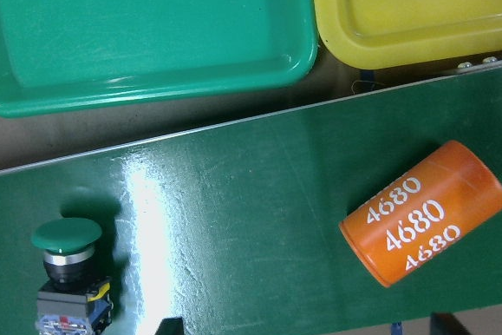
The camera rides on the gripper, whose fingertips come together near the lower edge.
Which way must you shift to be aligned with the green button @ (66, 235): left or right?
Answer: left
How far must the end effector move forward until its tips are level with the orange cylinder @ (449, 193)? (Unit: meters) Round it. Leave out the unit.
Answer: 0.05
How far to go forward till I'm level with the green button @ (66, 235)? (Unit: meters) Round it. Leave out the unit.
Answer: 0.08
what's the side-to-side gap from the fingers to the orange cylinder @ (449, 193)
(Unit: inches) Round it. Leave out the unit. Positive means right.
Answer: 3
